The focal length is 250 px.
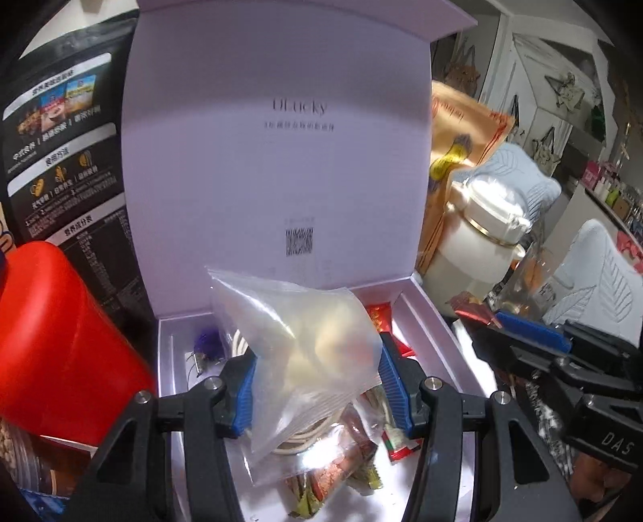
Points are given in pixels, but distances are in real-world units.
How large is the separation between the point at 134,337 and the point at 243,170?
0.553 feet

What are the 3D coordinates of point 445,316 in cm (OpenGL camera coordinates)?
(14.3, -5.1, -25.5)

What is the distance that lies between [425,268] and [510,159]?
50.2 cm

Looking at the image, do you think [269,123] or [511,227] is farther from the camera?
[511,227]

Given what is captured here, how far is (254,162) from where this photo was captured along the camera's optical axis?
0.131 metres

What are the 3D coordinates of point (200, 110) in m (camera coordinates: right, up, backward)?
(-0.068, 0.092, -0.106)

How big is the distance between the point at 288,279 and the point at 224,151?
0.318 feet

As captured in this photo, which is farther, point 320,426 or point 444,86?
point 444,86

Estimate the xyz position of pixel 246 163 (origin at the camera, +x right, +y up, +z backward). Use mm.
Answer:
(-43, 63, -130)

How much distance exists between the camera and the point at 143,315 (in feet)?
0.553

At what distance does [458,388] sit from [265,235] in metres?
0.197

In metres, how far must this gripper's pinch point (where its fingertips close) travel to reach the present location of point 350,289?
0.076

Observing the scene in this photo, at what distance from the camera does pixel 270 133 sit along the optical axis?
0.417 feet

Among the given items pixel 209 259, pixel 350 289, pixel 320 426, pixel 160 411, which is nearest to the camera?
pixel 160 411

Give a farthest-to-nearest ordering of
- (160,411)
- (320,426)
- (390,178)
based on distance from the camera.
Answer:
(390,178)
(320,426)
(160,411)

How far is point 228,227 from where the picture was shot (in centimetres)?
14.3

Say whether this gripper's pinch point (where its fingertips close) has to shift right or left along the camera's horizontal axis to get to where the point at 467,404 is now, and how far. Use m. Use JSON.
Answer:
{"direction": "right", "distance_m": 0.052}

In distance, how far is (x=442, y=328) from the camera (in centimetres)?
19.0

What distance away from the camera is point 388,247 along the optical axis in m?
0.196

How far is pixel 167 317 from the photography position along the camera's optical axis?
152mm

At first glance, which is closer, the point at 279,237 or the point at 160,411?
the point at 160,411

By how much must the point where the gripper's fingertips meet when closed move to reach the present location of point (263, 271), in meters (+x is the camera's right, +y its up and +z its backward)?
(-0.038, 0.035, -0.035)

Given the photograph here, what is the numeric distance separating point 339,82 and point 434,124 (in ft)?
0.351

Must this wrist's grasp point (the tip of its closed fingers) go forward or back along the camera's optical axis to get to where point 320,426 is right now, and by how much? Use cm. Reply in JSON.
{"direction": "back", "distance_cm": 2.3}

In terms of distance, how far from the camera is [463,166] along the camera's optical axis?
0.169m

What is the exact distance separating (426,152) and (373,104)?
62 mm

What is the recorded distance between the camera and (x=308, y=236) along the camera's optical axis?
0.166 m
